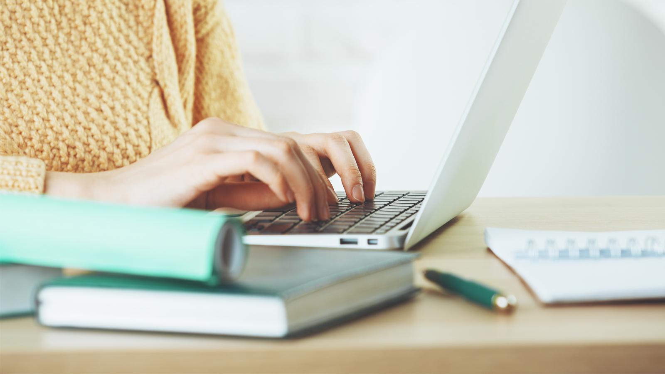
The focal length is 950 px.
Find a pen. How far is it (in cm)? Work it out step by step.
Position in the image: (474, 291)
Opposite edges: (423, 272), (515, 307)
Apparent size = √((515 - 423)² + (307 - 272)²) = 98 px
Physical size ≈ 5.6 cm
Distance = focal length · physical size / apparent size = 950 · 5.6 / 98 = 54.3 cm
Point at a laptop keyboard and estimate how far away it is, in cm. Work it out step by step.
Position in the image: (343, 216)
Opposite edges: (245, 227), (422, 204)
Apparent size = √((422 - 245)² + (227 - 204)²) = 178 px
Physical size ≈ 14.0 cm
Distance = focal length · physical size / apparent size = 950 · 14.0 / 178 = 74.7 cm
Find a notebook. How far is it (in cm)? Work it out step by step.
Position in the image: (239, 303)
Opposite edges: (37, 311), (412, 281)
Apparent size = √((412 - 37)² + (311 - 281)²) = 376 px
Physical size ≈ 20.4 cm
Distance = focal length · physical size / apparent size = 950 · 20.4 / 376 = 51.5 cm
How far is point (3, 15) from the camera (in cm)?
96.0
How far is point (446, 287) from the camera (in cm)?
56.1
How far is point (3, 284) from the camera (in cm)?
53.8
